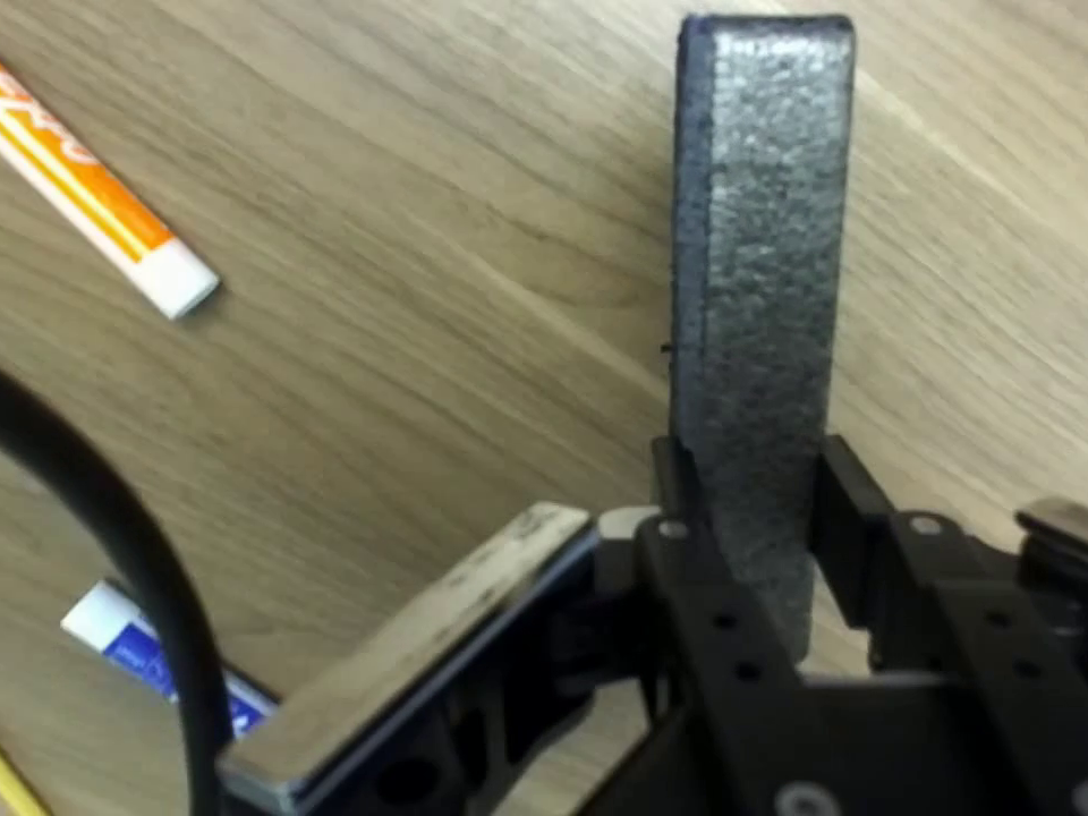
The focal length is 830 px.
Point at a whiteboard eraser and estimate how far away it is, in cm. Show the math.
Pixel: (766, 227)
Edges: (671, 331), (834, 337)
Size in the image = √((834 - 671)² + (337 - 331)²) = 163 px
Actual size ≈ 3.1 cm
Distance from the camera = focal length × actual size / size in the image = 830 × 3.1 / 163 = 15.8 cm
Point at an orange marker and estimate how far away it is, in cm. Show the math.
Pixel: (68, 170)
Edges: (21, 176), (67, 129)
Size in the image = √((67 - 21)² + (176 - 129)²) = 66 px
Actual size ≈ 1.8 cm
Distance from the camera = focal length × actual size / size in the image = 830 × 1.8 / 66 = 22.6 cm
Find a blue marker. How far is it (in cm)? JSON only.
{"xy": [139, 657], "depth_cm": 28.4}
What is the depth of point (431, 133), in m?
0.24
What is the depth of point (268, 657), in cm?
30.6
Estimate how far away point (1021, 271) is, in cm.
25.9
